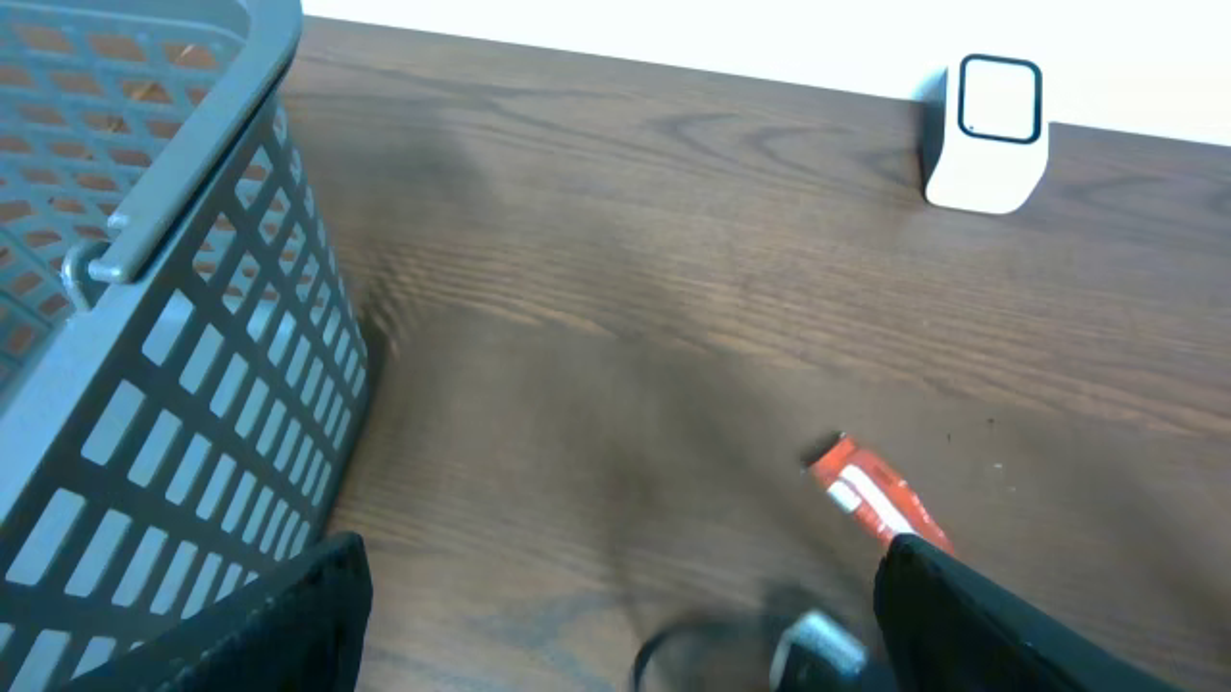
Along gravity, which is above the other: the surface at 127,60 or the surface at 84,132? the surface at 127,60
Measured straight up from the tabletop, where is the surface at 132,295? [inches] 10.6 inches
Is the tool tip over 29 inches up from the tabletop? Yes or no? no
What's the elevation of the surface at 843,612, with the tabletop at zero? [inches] 0.0 inches
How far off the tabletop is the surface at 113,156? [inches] 6.4 inches
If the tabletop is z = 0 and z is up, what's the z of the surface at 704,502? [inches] 0.0 inches
